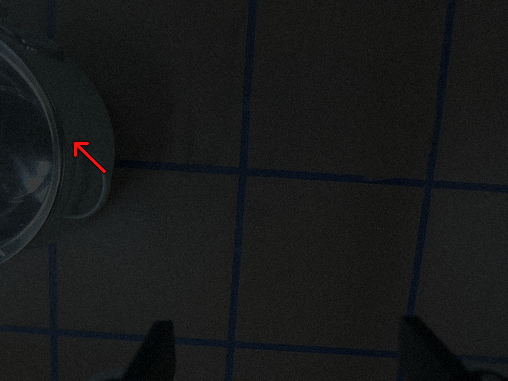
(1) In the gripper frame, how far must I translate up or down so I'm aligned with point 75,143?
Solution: Up by 0.086 m.
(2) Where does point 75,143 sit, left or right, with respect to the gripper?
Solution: Left.
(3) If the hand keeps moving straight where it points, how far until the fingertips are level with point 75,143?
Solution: Approx. 0.215 m.
